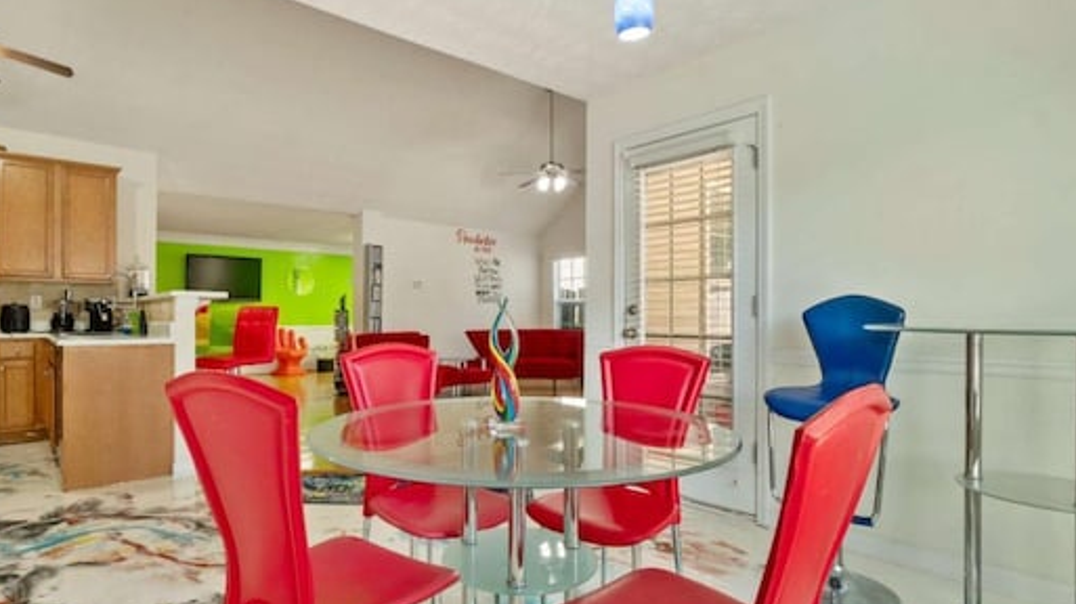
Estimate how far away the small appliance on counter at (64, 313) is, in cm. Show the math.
Endpoints: (63, 289), (63, 332)
Actual size ~ 38.8 cm
Size in pixels = 332 - 289 = 43 px
Focal length ~ 560 px
Distance from the camera = focal length * actual size / size in pixels = 560 * 38.8 / 43 = 505.3 cm
